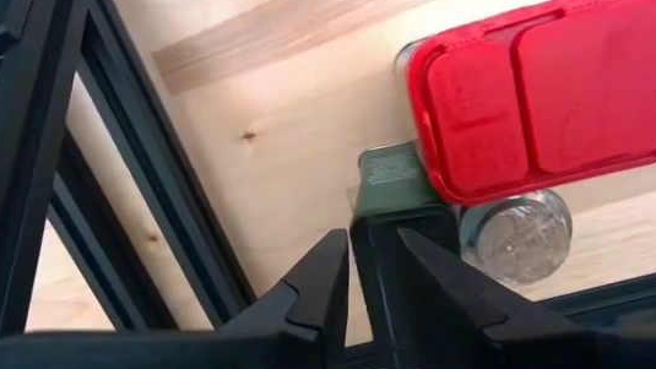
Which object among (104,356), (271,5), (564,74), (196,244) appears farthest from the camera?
(196,244)

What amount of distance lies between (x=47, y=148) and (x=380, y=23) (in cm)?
13.6

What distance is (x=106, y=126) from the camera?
0.609 feet

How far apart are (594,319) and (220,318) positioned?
0.646ft

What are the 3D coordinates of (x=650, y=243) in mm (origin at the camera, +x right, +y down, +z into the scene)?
(157, 29, 190)

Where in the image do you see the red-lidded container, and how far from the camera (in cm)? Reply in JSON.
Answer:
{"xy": [548, 75], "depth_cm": 9.9}

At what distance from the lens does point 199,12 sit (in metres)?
0.182

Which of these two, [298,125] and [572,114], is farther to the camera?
[298,125]

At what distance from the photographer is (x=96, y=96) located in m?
0.182

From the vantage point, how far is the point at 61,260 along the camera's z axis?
0.236m

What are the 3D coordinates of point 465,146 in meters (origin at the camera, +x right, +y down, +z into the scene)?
(0.037, -0.010, 0.108)

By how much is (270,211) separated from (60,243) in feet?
0.424

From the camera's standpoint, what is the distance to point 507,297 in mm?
64

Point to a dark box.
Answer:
(391, 183)

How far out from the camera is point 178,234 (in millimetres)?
201

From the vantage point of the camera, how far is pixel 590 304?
0.672ft

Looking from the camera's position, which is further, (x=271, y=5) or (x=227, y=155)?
(x=227, y=155)

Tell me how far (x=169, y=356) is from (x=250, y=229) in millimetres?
183

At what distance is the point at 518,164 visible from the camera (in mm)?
107
